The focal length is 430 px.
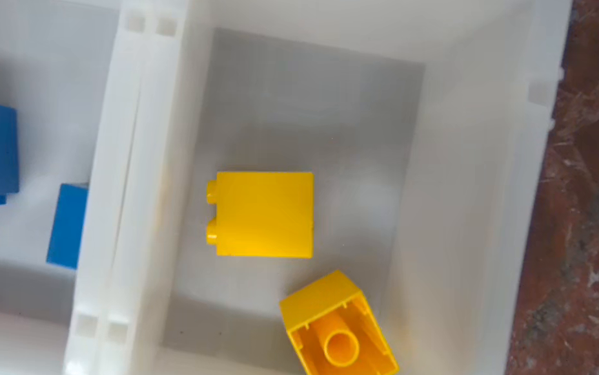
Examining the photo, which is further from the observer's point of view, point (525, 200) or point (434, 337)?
point (434, 337)

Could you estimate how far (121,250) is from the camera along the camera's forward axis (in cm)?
12.6

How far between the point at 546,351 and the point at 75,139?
24.1 cm

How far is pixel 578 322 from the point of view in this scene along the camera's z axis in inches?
9.09

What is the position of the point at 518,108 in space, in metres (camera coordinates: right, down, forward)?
(0.062, -0.022, 0.141)

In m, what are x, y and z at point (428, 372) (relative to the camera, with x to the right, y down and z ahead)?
(0.042, 0.059, 0.162)

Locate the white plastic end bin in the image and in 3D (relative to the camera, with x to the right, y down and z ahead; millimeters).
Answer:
(552, 14), at (71, -47, 141)

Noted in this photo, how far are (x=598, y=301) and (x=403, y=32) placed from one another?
0.152 m

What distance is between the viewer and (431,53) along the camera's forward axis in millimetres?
199

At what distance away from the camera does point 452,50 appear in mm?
187

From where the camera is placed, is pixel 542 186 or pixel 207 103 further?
pixel 542 186

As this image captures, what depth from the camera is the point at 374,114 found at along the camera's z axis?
0.700ft

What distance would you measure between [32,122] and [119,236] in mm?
109

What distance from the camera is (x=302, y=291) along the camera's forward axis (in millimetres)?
200

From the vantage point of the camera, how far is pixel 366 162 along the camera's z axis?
0.214 metres

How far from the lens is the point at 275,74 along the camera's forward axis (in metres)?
0.206

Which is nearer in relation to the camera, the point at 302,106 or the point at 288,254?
the point at 288,254

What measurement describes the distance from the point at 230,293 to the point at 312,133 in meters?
0.081
